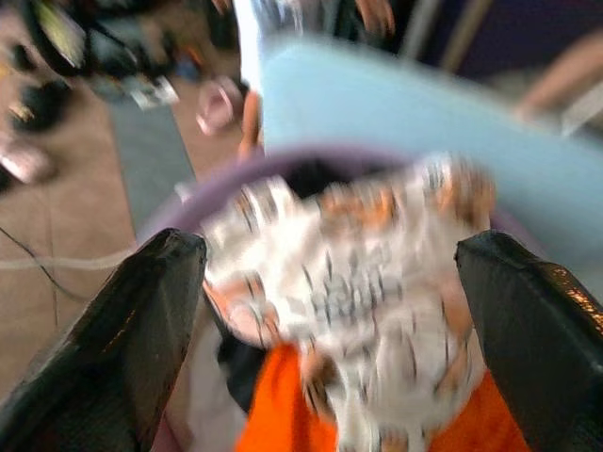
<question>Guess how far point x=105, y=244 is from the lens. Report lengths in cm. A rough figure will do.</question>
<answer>90</answer>
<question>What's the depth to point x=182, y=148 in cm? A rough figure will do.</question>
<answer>107</answer>
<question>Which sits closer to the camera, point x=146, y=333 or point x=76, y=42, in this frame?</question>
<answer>point x=146, y=333</answer>
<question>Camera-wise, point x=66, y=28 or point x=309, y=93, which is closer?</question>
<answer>point x=309, y=93</answer>
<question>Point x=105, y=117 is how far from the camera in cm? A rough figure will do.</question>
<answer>113</answer>
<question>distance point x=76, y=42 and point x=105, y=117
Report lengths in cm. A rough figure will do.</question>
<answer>26</answer>
